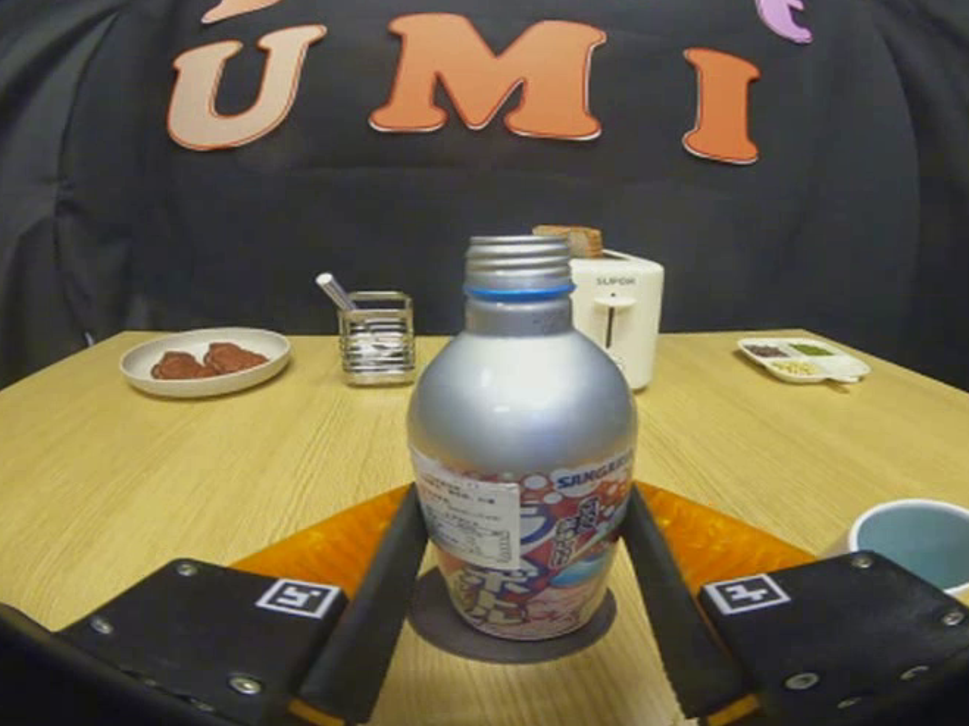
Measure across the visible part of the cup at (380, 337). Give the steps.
Real size ≈ 7.7 cm
Opposite edges: (340, 340), (414, 336)
Apparent size = √((414 - 340)² + (340 - 336)²) = 74 px
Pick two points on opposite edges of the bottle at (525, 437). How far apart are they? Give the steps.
Real size ≈ 5.7 cm
Opposite edges: (409, 437), (635, 437)
Apparent size = 635 - 409 = 226 px
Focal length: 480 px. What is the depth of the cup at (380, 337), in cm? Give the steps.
Distance from the camera = focal length · real size / apparent size = 480 · 7.7 / 74 = 49.9 cm
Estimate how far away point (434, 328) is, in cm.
78.5
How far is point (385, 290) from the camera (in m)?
0.765
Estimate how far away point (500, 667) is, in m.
0.146
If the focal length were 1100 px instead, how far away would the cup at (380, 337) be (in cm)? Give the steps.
Distance from the camera = focal length · real size / apparent size = 1100 · 7.7 / 74 = 114.5 cm
